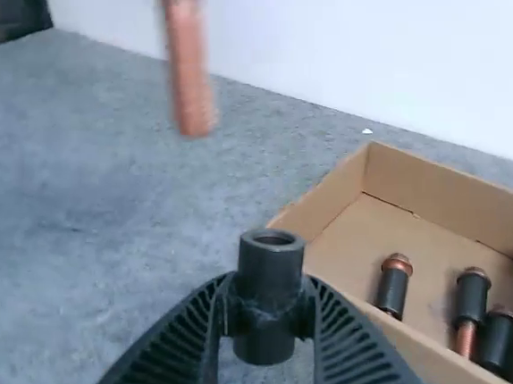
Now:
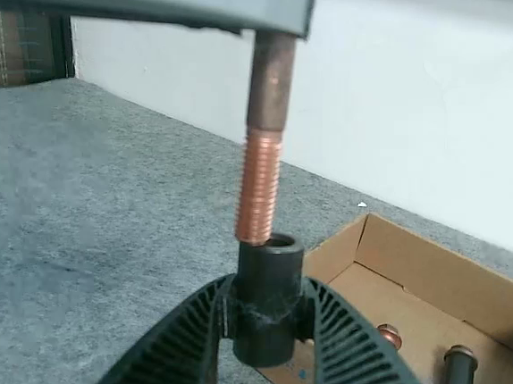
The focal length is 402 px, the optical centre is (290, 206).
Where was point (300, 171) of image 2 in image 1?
[300, 102]
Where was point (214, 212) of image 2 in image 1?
[216, 158]
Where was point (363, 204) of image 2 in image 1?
[367, 130]
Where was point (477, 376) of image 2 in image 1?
[491, 295]
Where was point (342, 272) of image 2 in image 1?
[349, 205]
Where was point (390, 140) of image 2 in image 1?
[392, 58]
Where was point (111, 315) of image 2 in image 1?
[123, 271]
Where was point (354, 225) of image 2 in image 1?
[358, 156]
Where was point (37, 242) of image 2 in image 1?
[42, 206]
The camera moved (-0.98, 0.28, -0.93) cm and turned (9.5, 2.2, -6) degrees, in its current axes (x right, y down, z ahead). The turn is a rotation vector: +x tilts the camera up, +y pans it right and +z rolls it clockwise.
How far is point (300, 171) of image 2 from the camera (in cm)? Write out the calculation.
In image 1: (300, 102)
Lens distortion: small
Corrected for the turn = (300, 102) rotated by (-9.5, -2.2, 6) degrees = (292, 171)
Shift in x = 292 - 300 = -8 px, too small to triangulate
Estimated depth ~ 51.2 cm
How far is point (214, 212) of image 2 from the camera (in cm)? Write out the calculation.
In image 1: (216, 158)
Lens distortion: small
Corrected for the turn = (216, 158) rotated by (-9.5, -2.2, 6) degrees = (202, 216)
Shift in x = 202 - 214 = -12 px
Pixels from centre = 202 - 290 = -88 px
Depth = (focal length * move right - pixels from centre * move ahead) / shift = (402 * (-0.98) - (-88) * (-0.93)) / (-12) = (-393.96 - 81.84) / (-12) = -475.8 / (-12) = 39.6 cm
